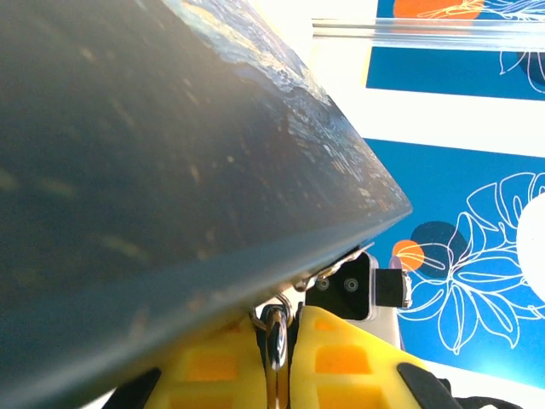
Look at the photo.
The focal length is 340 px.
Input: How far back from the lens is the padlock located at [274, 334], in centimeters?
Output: 7.3cm
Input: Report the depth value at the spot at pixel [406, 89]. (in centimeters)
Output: 70.5cm
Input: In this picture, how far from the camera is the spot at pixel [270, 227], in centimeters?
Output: 6.2cm
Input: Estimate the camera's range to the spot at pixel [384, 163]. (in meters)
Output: 0.694m
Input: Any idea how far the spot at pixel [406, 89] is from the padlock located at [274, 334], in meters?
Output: 0.744m
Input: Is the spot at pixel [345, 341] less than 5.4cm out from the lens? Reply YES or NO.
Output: NO
